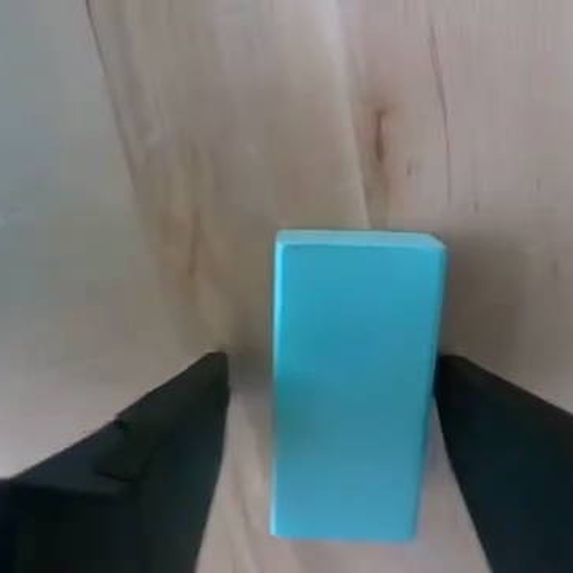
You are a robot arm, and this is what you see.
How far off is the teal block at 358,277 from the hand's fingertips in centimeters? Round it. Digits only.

3

